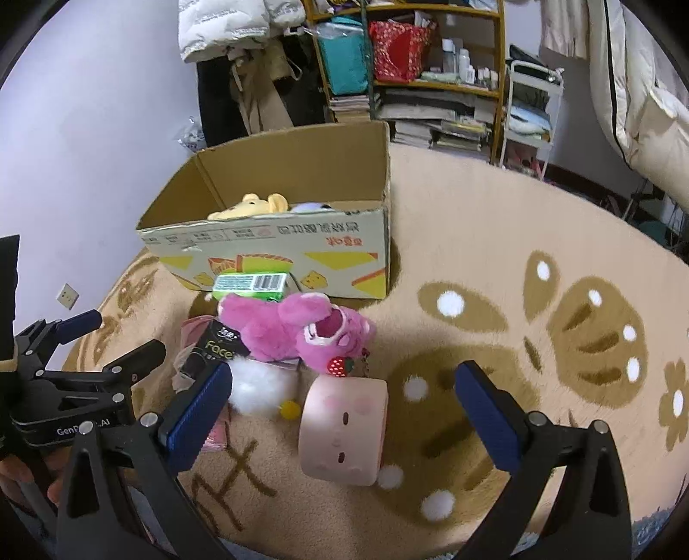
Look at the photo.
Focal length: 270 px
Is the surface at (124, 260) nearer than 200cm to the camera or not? yes
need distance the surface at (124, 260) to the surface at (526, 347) 1373mm
